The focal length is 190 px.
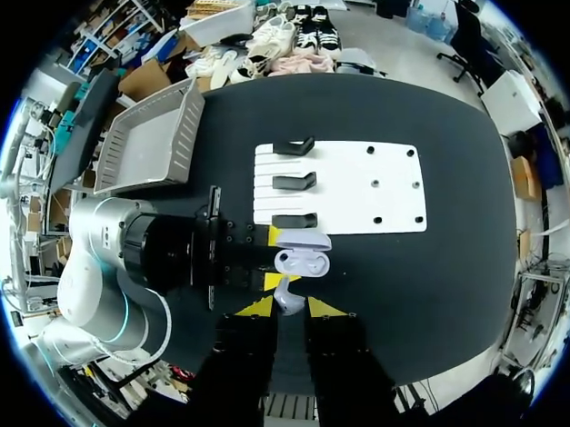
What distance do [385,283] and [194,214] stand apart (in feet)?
1.220

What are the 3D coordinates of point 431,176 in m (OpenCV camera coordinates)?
(0.274, -0.075, 0.281)

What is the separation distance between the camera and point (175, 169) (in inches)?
12.00

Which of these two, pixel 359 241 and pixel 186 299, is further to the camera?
pixel 186 299

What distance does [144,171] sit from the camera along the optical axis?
1.282 ft

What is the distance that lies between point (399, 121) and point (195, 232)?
0.399m

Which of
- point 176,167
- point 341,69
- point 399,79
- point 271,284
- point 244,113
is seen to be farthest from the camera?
point 399,79

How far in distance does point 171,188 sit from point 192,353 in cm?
37.9

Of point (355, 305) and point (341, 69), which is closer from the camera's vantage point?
point (355, 305)

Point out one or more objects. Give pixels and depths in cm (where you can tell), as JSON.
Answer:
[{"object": "case", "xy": [302, 262], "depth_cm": 16.7}, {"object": "earbud", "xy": [285, 295]}]

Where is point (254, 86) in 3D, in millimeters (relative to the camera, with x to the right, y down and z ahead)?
(-72, -289, 363)

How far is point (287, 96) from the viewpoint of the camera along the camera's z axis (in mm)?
345

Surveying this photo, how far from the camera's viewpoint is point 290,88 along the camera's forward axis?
1.139 ft

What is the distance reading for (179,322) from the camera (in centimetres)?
32.8

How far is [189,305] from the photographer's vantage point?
327 mm

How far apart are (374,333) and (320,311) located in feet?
0.942

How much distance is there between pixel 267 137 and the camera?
0.339m

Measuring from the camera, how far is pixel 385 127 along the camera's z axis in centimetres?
30.6
